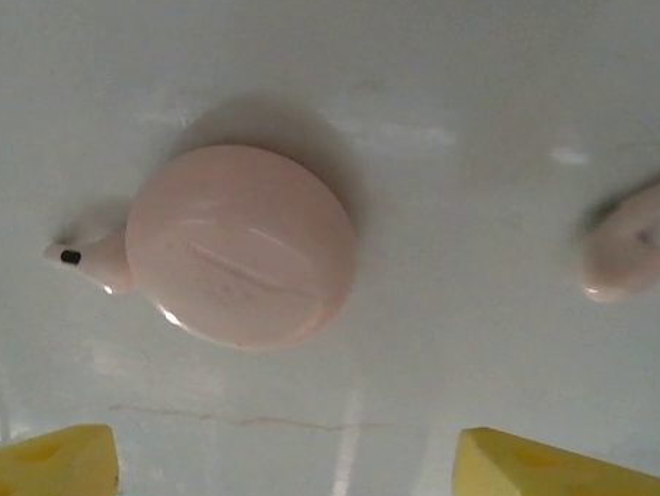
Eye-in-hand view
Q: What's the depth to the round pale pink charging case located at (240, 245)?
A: 4.3 inches
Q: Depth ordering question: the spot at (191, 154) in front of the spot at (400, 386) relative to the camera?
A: yep
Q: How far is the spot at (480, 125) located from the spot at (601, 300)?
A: 1.7 inches
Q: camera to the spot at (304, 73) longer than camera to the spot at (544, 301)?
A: nope
